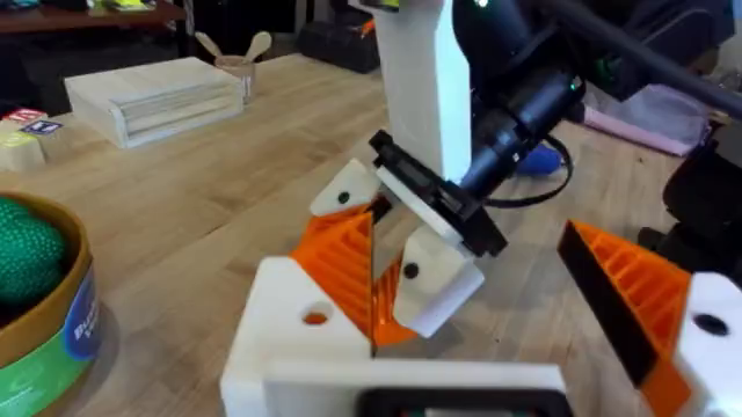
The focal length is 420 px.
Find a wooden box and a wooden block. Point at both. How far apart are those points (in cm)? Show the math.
Wooden box: at (145, 102), depth ~ 53.7 cm
Wooden block: at (21, 155), depth ~ 45.5 cm
Gap across the image ~ 12.0 cm
Depth gap = 53.7 - 45.5 = 8.2 cm
Straight-line distance = sqrt(gap across the image**2 + depth gap**2) = sqrt(12.0**2 + 8.2**2) = 14.5 cm
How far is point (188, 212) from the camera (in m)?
0.446
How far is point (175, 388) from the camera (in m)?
0.293
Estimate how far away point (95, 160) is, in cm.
49.9
